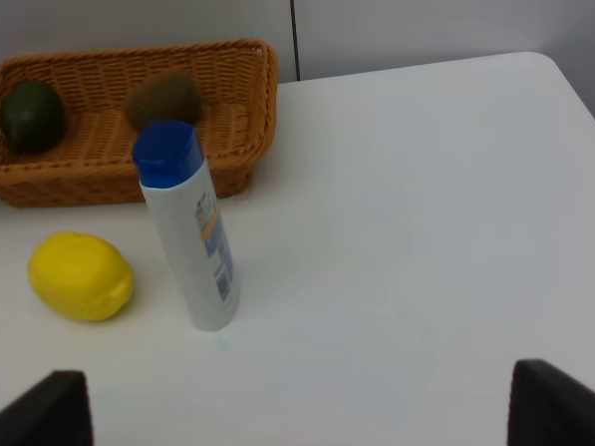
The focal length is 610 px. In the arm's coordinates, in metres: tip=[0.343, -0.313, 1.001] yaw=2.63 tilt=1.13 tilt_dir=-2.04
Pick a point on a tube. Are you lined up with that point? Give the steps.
Tube: pixel (185, 224)
Spot straight below the gripper: below the image
Gap right in the image: about -0.068 m
Gap up in the image: about 0.204 m
Image right, in the arm's axes = (cos(yaw), sin(yaw)) = (cos(2.63), sin(2.63)) = (-0.872, 0.490)
Image up, in the arm's axes = (-sin(yaw), cos(yaw)) = (-0.490, -0.872)
Move = gap right * image right + gap up * image up = -0.068 * (-0.872, 0.490) + 0.204 * (-0.490, -0.872) = (-0.041, -0.211) m
New position = tip + move = (0.343, -0.313) + (-0.041, -0.211) = (0.302, -0.524) m
Distance to move = sqrt((-0.041)^2 + (-0.211)^2) = 0.215 m
Lined up (within 0.02 m)? 0.215 >= 0.02, so no
